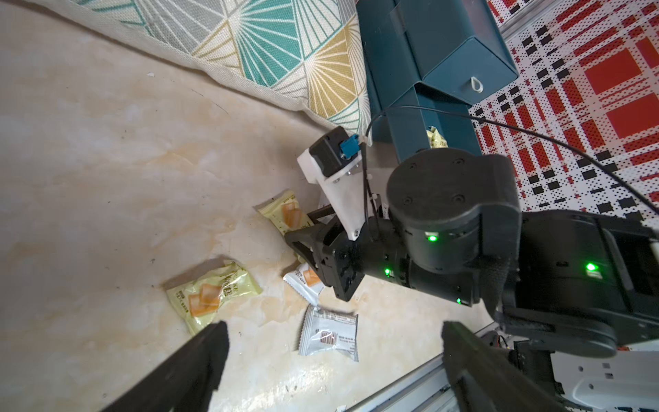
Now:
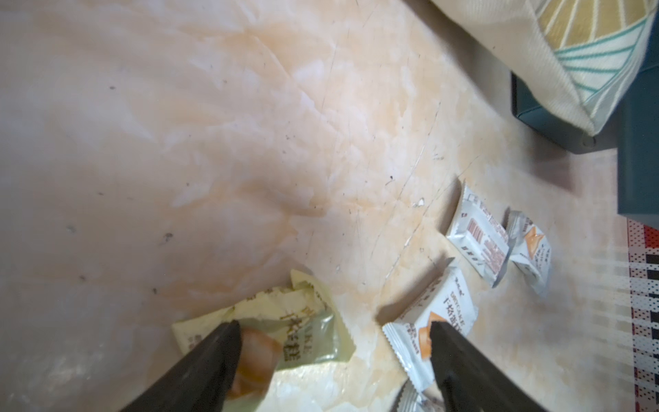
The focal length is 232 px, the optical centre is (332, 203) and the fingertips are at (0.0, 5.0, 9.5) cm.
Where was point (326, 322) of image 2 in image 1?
[243, 276]
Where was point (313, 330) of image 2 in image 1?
[236, 280]
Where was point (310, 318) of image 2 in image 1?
[235, 275]
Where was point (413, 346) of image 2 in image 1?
[301, 281]
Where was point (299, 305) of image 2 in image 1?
[228, 271]
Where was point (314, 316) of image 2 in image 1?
[236, 274]
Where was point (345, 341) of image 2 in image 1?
[256, 283]
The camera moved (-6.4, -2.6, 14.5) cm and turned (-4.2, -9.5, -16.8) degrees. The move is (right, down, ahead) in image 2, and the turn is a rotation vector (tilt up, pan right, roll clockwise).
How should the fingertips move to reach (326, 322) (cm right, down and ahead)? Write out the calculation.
Match in image 1: (243, 276)
Lens distortion: small
Corrected for the turn = (243, 276) rotated by (4.2, 9.5, 16.8) degrees = (272, 233)
Shift in y = 233 − 322 = -89 px
Pixels from centre = 233 − 203 = 30 px
Depth = (focal length × move down − pixels from centre × move ahead) / shift = (232 × (-2.6) − 30 × 14.5) / (-89) = (-603.2 − 435) / (-89) = -1038.2 / (-89) = 11.7 cm
Right of the camera ≈ -0.3 cm
Down from the camera ≈ 5.6 cm
From the fingertips = (right, down, depth) − fingertips = (-0.3, 5.6, 11.7) − (0.0, 5.0, 9.5) = (-0.3, 0.6, 2.2) cm
Between the fingers? no
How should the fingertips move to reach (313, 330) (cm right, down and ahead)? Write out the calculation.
Match in image 1: (236, 280)
Lens distortion: small
Corrected for the turn = (236, 280) rotated by (4.2, 9.5, 16.8) degrees = (265, 235)
Shift in y = 235 − 330 = -95 px
Pixels from centre = 235 − 203 = 32 px
Depth = (focal length × move down − pixels from centre × move ahead) / shift = (232 × (-2.6) − 32 × 14.5) / (-95) = (-603.2 − 464) / (-95) = -1067.2 / (-95) = 11.2 cm
Right of the camera ≈ -0.9 cm
Down from the camera ≈ 5.7 cm
From the fingertips = (right, down, depth) − fingertips = (-0.9, 5.7, 11.2) − (0.0, 5.0, 9.5) = (-0.9, 0.7, 1.7) cm
Between the fingers? maybe
